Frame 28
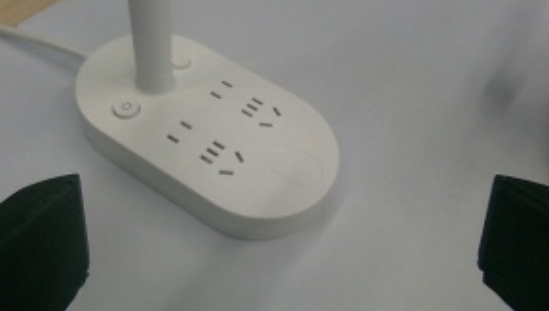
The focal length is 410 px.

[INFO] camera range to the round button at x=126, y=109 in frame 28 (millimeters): 244
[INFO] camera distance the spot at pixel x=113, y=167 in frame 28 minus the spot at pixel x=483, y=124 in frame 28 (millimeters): -84
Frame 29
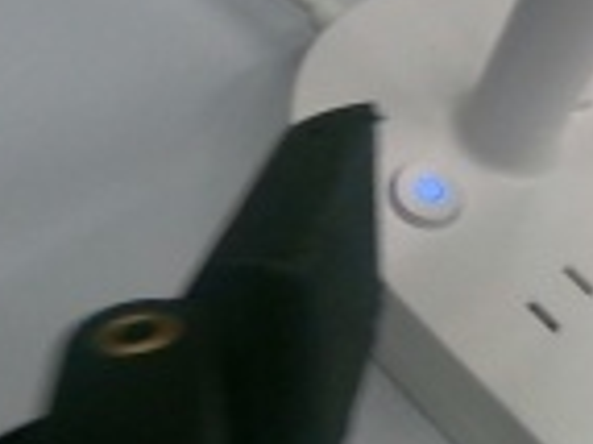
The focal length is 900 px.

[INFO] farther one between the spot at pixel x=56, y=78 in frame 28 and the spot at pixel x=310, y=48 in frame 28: spot at pixel x=310, y=48 in frame 28
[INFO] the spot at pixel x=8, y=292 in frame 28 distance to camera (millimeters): 61
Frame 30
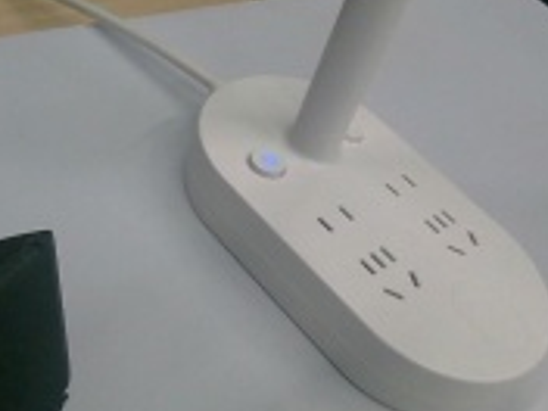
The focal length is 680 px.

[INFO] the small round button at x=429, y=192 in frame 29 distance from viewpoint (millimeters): 194
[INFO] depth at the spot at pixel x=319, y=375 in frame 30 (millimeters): 254
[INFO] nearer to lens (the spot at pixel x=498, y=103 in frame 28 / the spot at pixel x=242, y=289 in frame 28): spot at pixel x=242, y=289 in frame 28
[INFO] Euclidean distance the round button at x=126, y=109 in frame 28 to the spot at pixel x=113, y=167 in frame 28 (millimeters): 40
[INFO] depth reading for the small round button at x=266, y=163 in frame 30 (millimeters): 276
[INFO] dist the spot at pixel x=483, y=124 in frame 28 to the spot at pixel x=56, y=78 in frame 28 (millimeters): 330
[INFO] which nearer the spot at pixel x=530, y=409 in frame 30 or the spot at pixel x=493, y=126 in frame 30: spot at pixel x=530, y=409 in frame 30
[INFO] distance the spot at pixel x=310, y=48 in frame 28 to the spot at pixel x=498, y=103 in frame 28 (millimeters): 163
